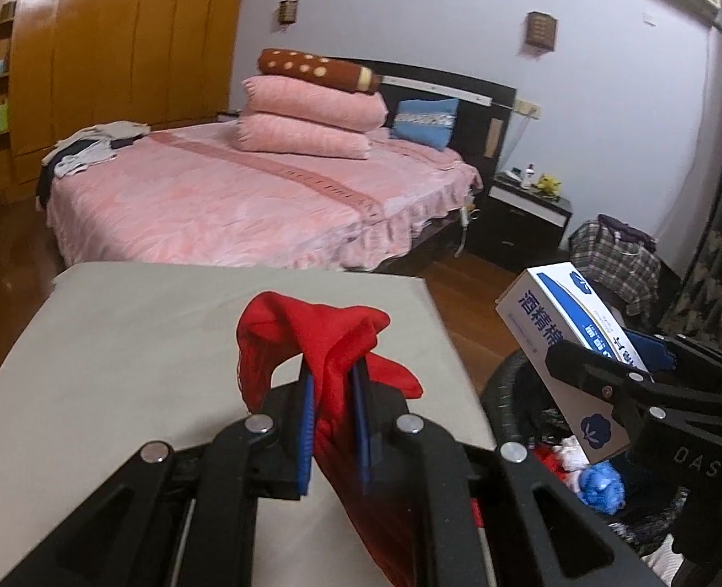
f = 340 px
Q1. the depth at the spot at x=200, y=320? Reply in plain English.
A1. Judging by eye, the spot at x=200, y=320 is 38.3 centimeters from the camera.

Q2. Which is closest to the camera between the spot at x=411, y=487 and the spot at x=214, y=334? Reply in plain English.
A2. In the depth comparison of the spot at x=411, y=487 and the spot at x=214, y=334, the closer one is the spot at x=411, y=487.

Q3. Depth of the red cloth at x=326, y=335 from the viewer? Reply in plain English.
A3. The estimated depth of the red cloth at x=326, y=335 from the camera is 11.0 centimeters.

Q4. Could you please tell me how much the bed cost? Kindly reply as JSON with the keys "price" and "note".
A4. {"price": null, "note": "Sorry, the price of the bed can't be told from the photo."}

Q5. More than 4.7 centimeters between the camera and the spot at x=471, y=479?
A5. Yes

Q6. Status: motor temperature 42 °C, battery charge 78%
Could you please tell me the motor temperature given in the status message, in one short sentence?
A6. The motor temperature is 42 °C.

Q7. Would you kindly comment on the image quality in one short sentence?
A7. The image is fairly clear, though it looks a little soft and grainy.

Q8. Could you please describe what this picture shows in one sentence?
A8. Black grippers hold a red cloth over a pale surface and a white and blue box beside it, in a bedroom with a pink-covered bed in the background.

